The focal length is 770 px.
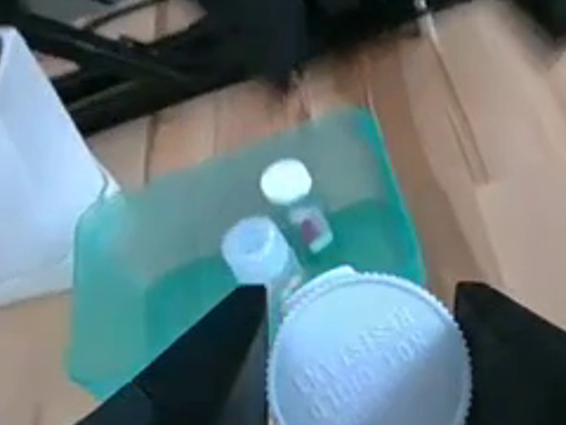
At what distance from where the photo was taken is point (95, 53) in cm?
55.8

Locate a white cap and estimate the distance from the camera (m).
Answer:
[371, 378], 0.098 m

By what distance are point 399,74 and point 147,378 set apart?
1.548 feet

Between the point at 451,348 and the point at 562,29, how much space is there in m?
0.06

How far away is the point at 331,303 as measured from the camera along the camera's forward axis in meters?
0.10

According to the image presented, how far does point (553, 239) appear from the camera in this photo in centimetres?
40.1

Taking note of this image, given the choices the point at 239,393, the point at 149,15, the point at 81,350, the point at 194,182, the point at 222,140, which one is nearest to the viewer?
the point at 239,393

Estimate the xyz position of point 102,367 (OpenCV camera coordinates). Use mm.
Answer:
(-90, 77, 389)

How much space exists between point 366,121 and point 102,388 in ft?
0.63

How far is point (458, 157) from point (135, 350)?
0.22 m

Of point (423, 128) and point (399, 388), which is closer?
point (399, 388)

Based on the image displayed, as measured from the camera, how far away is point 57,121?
18.86 inches

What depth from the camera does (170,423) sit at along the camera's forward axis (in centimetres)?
6.7

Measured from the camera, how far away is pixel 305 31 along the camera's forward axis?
21.94 inches

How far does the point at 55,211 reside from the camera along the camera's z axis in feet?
1.58

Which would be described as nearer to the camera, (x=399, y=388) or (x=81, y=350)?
(x=399, y=388)

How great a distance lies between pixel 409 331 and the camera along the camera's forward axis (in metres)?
0.10

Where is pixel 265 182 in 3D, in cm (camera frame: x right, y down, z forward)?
(-0.9, -1.6, 41.5)
